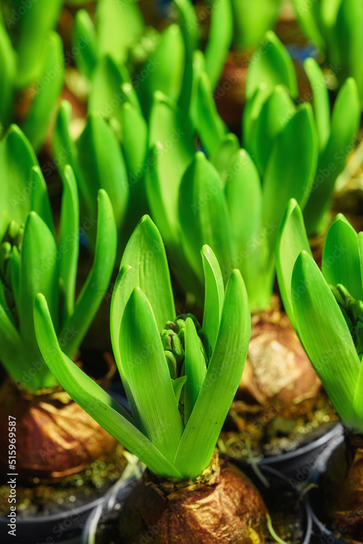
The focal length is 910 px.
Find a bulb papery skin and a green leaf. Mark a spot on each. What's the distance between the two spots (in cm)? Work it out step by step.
Bulb papery skin: at (277, 364), depth ≈ 42.4 cm
Green leaf: at (218, 382), depth ≈ 33.2 cm
Gap across the image ≈ 3.2 cm
Depth gap = 42.4 − 33.2 = 9.2 cm
Total distance = √(gap across the image² + depth gap²) = √(3.2² + 9.2²) = 9.7 cm
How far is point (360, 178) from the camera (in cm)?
54.9
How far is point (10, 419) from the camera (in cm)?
40.9
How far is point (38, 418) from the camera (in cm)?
40.5
